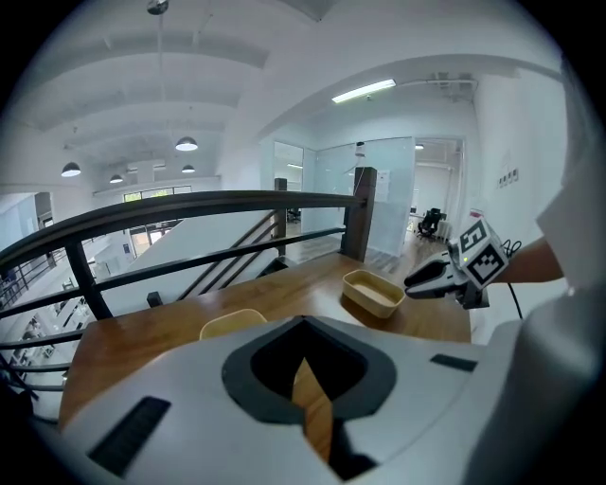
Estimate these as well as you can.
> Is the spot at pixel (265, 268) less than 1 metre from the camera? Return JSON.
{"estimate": false}
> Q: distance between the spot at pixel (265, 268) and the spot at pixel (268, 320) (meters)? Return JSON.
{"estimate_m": 2.15}
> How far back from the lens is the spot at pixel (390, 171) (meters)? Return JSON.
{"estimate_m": 2.49}
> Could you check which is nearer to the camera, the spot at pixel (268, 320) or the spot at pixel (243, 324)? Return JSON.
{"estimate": "spot at pixel (243, 324)"}
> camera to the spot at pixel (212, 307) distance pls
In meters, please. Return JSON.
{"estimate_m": 0.32}
